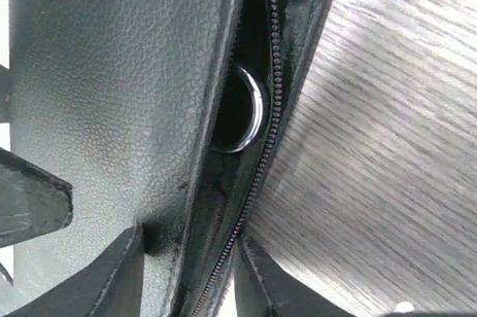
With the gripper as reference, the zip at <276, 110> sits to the right.
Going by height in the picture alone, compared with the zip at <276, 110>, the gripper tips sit lower.
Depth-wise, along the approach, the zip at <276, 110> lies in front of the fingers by 1.1 centimetres.
